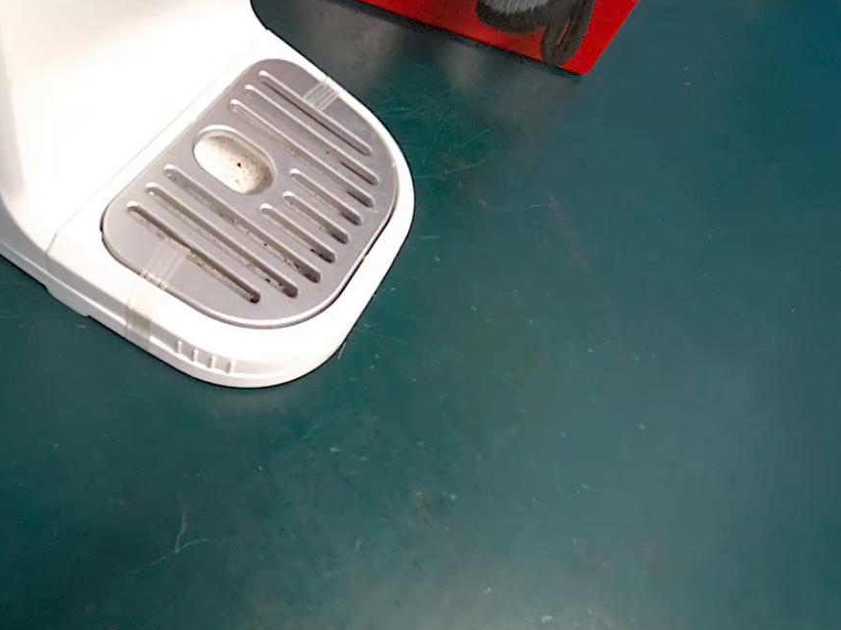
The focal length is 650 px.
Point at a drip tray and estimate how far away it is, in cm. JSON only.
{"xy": [251, 220], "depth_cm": 19.6}
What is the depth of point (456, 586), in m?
0.19
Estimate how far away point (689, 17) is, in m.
0.34
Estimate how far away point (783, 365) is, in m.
0.26
